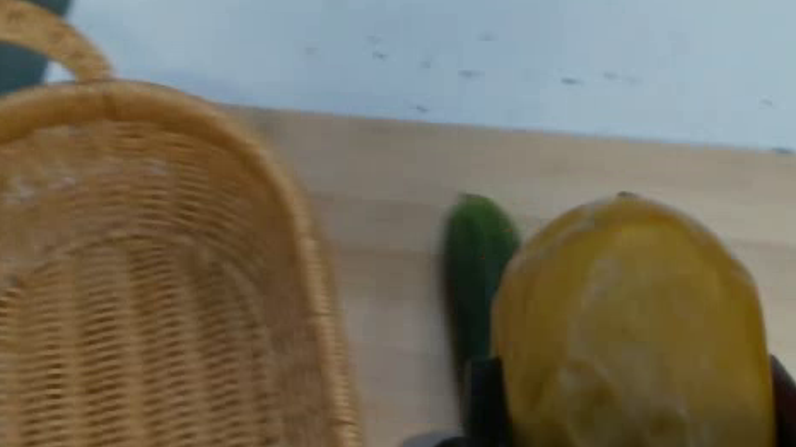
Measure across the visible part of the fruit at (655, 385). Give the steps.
Physical span ≈ 3.9 cm
Edges: (507, 398), (770, 375)
Apparent span = √((770 − 507)² + (398 − 375)²) = 264 px
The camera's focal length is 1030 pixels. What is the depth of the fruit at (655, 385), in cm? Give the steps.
Depth = focal length × physical span ÷ apparent span = 1030 × 3.9 ÷ 264 = 15.2 cm
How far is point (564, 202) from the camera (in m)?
0.480
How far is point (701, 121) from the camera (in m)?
0.489
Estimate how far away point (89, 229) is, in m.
0.511
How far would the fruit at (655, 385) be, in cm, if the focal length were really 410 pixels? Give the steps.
Depth = focal length × physical span ÷ apparent span = 410 × 3.9 ÷ 264 = 6.1 cm
